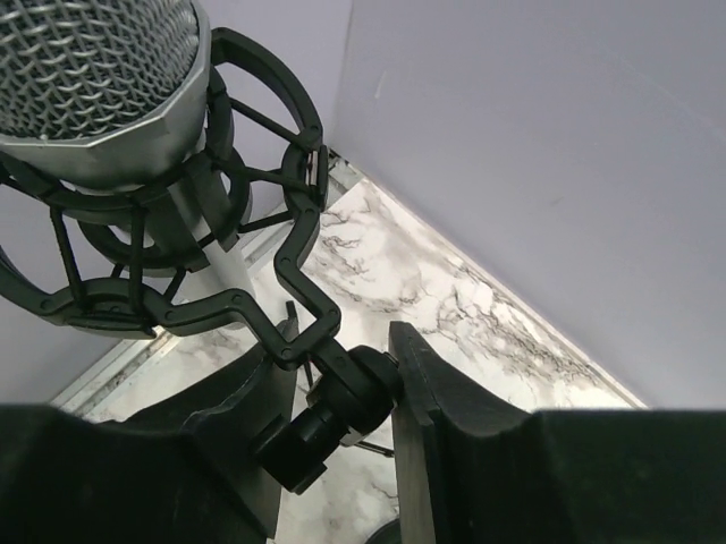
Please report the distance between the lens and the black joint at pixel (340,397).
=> 0.11m
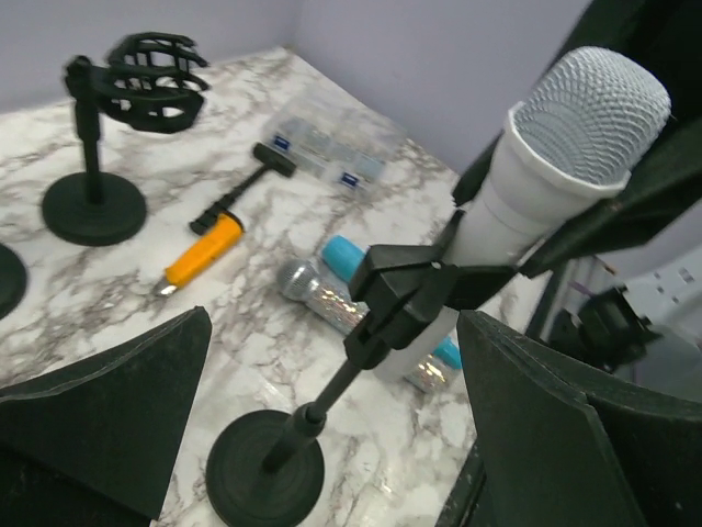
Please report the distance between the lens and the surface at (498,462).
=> 0.11m
